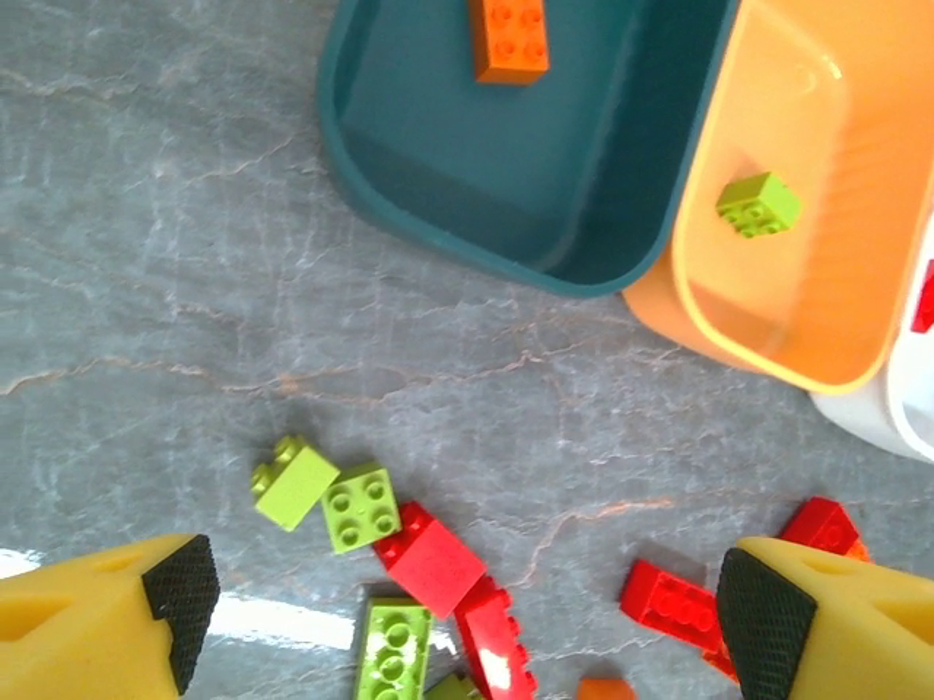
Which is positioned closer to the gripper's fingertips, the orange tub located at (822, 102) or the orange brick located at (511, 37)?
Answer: The orange brick
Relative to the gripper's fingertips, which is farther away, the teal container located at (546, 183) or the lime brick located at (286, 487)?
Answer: The teal container
